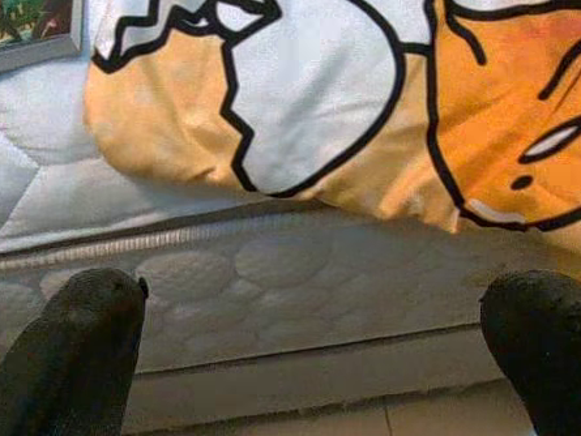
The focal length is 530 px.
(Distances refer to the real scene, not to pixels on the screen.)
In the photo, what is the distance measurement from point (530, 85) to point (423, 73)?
0.170 feet

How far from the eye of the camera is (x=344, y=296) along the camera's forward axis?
433mm

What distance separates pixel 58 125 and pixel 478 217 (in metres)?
0.237

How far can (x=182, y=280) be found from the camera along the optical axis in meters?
0.376

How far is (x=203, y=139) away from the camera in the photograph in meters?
0.276

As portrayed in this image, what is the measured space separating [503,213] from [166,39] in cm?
19.5

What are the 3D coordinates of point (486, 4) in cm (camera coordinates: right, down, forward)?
(10.0, -10.9, 27.6)

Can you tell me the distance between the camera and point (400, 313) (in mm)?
471

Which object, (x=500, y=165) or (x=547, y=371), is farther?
(x=500, y=165)

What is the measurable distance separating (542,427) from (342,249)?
0.949 ft

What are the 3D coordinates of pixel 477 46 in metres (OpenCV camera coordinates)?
(0.095, -0.087, 0.276)

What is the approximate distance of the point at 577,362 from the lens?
7.5 centimetres

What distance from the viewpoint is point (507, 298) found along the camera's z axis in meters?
0.095

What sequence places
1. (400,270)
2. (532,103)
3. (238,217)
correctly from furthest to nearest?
(400,270), (238,217), (532,103)

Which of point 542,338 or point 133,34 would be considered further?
point 133,34

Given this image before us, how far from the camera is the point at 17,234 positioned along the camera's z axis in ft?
1.043

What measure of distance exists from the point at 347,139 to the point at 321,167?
0.067 ft

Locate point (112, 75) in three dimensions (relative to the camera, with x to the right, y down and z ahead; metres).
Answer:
(-0.091, -0.073, 0.271)

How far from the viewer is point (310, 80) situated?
0.275m

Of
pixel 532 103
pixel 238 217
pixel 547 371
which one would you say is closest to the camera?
pixel 547 371

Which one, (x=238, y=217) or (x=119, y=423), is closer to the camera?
(x=119, y=423)

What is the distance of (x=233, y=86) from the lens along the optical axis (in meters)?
0.273

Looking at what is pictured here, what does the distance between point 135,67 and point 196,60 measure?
0.031m
